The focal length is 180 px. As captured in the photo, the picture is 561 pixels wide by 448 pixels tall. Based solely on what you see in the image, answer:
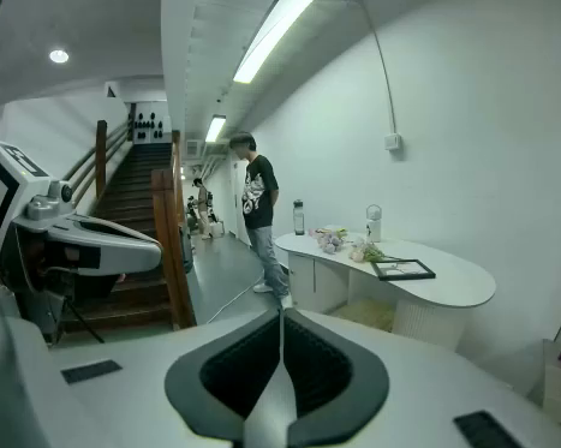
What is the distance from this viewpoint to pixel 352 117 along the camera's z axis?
1.137 metres

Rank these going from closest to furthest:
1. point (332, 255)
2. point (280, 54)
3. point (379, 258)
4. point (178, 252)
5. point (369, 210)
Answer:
1. point (379, 258)
2. point (332, 255)
3. point (369, 210)
4. point (178, 252)
5. point (280, 54)

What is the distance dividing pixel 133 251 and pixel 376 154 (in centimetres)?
125.1

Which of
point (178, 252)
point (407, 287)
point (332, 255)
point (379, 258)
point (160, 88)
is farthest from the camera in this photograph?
point (160, 88)

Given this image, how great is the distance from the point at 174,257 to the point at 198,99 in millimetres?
2388

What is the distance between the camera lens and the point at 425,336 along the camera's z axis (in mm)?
450

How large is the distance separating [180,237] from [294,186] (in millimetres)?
1790

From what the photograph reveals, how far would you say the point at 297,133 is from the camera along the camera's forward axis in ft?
5.762

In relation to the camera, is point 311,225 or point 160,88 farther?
point 160,88

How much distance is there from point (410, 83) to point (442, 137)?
369 mm

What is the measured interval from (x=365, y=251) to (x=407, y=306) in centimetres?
27.0

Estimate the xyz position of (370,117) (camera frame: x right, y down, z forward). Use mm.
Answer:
(584, -698, 1010)

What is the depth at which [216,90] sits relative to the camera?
7.013ft

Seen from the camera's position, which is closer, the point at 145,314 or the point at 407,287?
the point at 407,287

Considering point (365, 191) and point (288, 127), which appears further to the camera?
point (288, 127)

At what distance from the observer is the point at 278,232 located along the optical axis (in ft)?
8.011

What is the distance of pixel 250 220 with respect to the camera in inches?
63.26

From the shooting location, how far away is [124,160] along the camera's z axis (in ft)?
10.961

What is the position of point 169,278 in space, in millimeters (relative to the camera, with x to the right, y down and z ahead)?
(-843, 412, 1236)

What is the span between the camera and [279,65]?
67.61 inches

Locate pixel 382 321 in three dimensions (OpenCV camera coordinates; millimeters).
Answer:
(504, 483, 765)

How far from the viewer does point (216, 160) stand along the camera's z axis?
4.494m

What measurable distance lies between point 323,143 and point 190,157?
13.491ft
